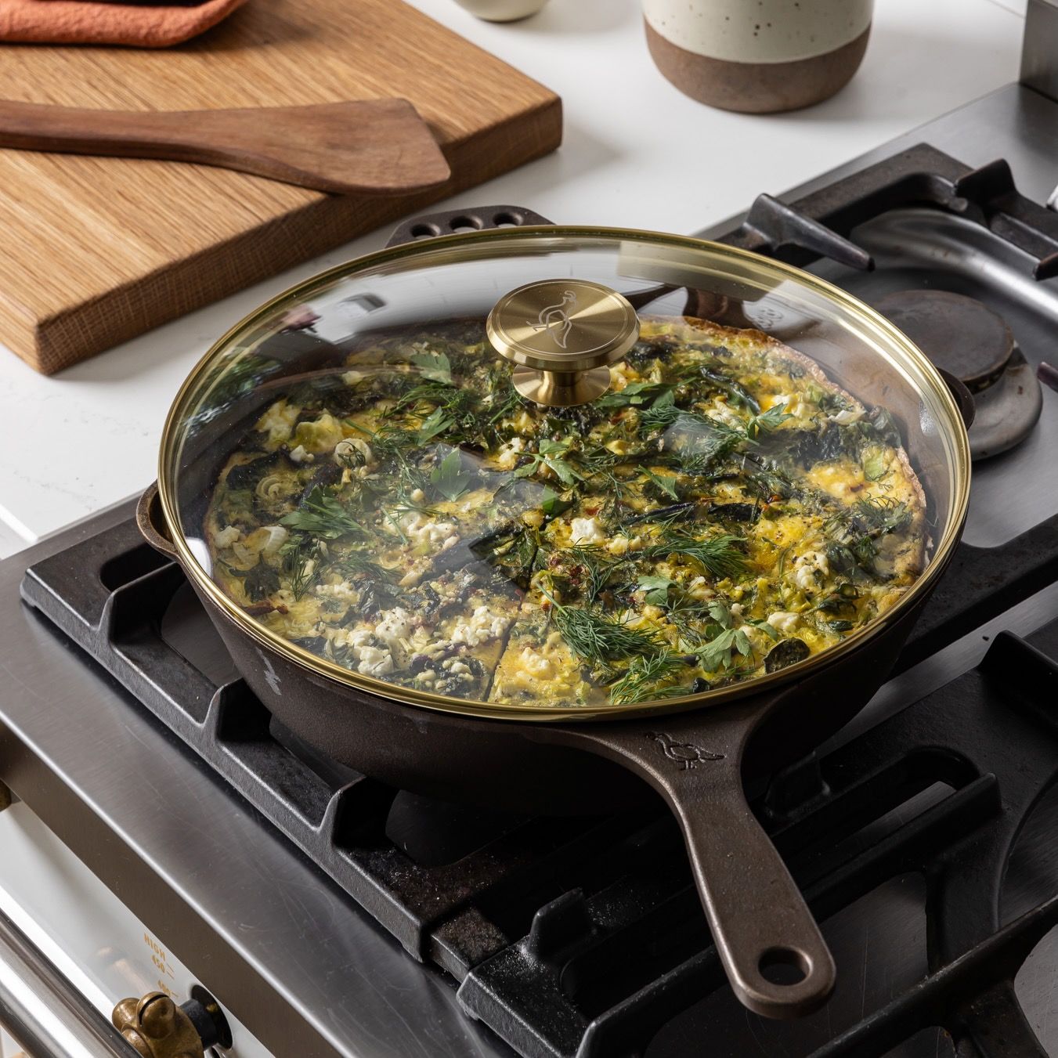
Length of the brown ceramic base (mm)? Number only. Answer: 107
If you measured the glass lid with a tape, what would you get along its longest side (mm)? Number only. Answer: 301
Roughly how long would you say the brass lid rim is (mm)? Number only. Answer: 283
Work out how far the stove burner cap at pixel column 973, row 362 is from the camera's viewpoint. Report lengths in mm. Number only. Answer: 1052
depth of the brown ceramic base
Report lengths in mm. Number only. Answer: 1267
